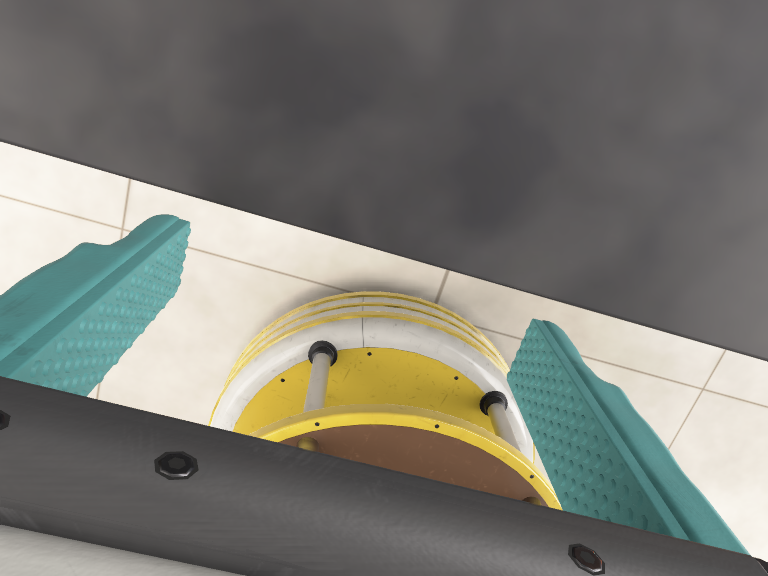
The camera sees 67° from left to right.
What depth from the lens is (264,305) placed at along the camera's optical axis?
1.121m

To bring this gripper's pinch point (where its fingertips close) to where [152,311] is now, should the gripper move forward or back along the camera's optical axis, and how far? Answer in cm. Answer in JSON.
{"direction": "back", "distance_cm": 3.0}

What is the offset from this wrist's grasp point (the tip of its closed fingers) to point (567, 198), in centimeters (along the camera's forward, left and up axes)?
(0.5, -6.9, 3.5)

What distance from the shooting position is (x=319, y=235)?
1.072 meters

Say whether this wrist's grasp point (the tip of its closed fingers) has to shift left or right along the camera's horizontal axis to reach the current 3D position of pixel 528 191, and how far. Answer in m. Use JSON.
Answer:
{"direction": "right", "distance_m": 0.056}

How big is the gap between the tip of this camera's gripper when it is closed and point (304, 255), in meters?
0.914

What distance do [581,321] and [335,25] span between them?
106.8 centimetres

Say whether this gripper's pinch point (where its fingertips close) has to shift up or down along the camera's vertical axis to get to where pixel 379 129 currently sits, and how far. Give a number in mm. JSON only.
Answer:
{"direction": "up", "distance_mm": 55}

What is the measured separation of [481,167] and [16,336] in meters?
0.137

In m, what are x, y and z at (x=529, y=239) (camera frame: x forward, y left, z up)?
(0.195, -0.049, 0.016)

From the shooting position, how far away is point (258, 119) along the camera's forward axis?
0.179m

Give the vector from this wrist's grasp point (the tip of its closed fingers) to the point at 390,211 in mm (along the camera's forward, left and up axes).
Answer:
(5, -11, 31)

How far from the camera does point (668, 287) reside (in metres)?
0.202

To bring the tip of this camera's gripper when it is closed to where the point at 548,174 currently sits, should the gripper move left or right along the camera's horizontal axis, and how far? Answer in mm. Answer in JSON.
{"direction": "right", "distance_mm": 62}

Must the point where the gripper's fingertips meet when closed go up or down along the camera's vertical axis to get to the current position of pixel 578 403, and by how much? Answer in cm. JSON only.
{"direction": "down", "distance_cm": 2.3}

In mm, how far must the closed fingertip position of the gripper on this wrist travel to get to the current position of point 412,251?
27

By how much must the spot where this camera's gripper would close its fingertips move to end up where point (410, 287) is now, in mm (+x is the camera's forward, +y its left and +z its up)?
(928, -59, 6)

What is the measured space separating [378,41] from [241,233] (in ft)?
3.063

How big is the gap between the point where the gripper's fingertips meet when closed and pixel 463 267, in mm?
40

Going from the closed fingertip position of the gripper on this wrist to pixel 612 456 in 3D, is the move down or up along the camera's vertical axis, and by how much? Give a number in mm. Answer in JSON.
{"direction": "down", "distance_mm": 31}
